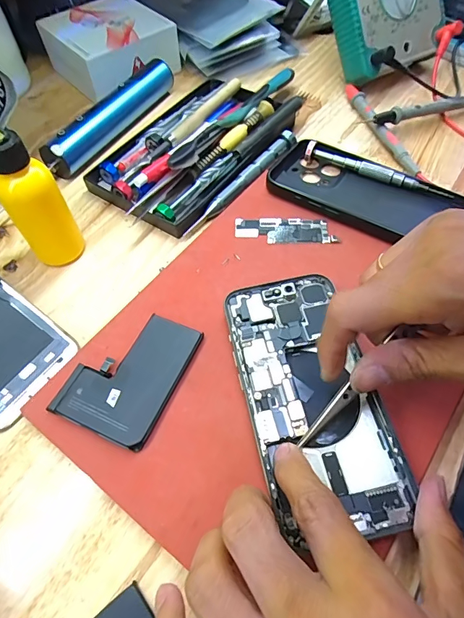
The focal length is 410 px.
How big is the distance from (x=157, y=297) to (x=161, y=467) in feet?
0.353

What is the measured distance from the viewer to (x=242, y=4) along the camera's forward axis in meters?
0.412

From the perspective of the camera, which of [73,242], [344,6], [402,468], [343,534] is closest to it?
[343,534]

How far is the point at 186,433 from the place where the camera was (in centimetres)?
21.8

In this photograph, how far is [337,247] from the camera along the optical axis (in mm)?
285

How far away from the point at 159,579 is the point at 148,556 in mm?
11

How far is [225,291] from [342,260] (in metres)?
0.083

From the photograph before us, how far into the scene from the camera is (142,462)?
8.27 inches

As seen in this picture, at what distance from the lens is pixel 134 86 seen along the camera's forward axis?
0.365 metres

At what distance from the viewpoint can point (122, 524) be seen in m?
0.201

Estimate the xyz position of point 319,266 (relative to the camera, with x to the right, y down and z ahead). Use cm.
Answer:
(6.0, -2.9, 27.8)

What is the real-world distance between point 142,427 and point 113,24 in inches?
15.44

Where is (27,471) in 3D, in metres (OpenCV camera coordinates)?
(-0.109, 0.087, 0.217)

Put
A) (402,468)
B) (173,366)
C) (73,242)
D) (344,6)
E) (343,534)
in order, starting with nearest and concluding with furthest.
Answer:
(343,534)
(402,468)
(173,366)
(73,242)
(344,6)

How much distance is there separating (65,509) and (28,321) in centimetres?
11.1

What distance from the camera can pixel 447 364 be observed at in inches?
7.04

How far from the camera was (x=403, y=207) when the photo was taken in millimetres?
307

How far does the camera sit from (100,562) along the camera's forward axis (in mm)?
193

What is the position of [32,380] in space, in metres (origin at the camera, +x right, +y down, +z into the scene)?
(-0.117, 0.042, 0.238)

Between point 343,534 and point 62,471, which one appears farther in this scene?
point 62,471

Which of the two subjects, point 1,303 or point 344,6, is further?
point 344,6

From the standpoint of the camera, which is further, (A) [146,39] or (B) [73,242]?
(A) [146,39]

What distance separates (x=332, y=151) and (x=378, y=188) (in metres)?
0.049
